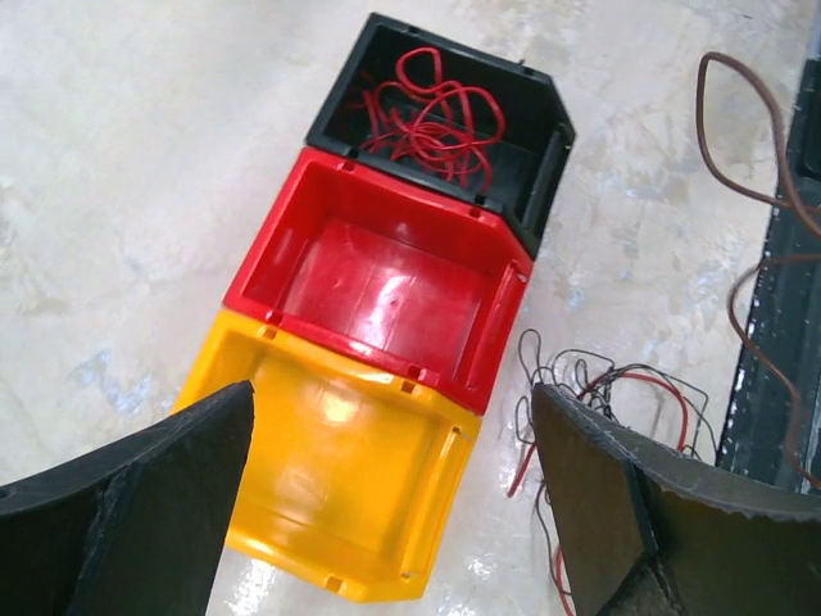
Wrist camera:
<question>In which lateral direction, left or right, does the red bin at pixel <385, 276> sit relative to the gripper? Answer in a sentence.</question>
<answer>In this image, the red bin at pixel <385, 276> sits on the gripper's left.</answer>
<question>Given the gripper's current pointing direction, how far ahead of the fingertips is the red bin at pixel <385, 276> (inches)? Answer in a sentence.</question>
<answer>The gripper's remaining advance to be level with the red bin at pixel <385, 276> is 8.0 inches.</answer>
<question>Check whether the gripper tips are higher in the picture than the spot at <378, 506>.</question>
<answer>Yes.</answer>
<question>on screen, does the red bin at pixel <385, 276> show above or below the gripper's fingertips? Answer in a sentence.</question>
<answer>The red bin at pixel <385, 276> appears above the gripper's fingertips in the frame.</answer>
